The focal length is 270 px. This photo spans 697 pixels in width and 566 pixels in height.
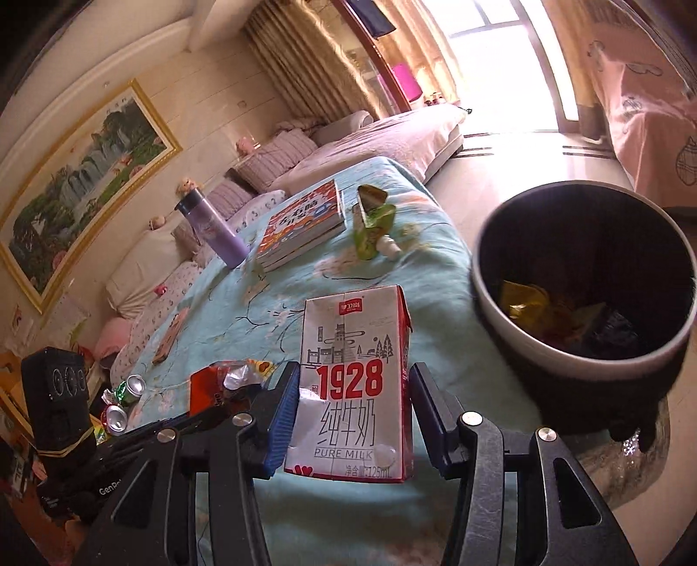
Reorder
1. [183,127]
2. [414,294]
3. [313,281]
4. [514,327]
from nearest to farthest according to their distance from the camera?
[514,327] → [414,294] → [313,281] → [183,127]

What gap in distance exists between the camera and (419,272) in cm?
24.2

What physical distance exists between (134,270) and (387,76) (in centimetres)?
266.4

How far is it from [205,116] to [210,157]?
0.456 m

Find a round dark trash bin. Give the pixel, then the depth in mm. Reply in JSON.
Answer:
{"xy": [488, 301], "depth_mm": 158}

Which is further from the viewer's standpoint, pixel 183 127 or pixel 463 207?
pixel 183 127

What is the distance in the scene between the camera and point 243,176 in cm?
202.2

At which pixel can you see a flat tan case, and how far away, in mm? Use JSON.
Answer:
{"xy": [170, 340], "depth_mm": 496}

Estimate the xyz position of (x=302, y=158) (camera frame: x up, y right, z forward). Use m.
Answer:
(1.217, -0.437, 2.082)

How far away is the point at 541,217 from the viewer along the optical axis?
213 millimetres

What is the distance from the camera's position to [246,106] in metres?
2.082

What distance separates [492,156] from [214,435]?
74.02 inches

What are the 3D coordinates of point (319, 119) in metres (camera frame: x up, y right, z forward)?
(1.854, -0.345, 2.319)

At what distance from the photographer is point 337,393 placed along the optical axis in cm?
10.3

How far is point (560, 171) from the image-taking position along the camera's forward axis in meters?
0.987

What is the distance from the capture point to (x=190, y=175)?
192.7cm

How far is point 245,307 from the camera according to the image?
39.1 centimetres

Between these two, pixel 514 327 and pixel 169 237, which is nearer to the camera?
pixel 514 327

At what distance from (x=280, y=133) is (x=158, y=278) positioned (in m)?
1.716
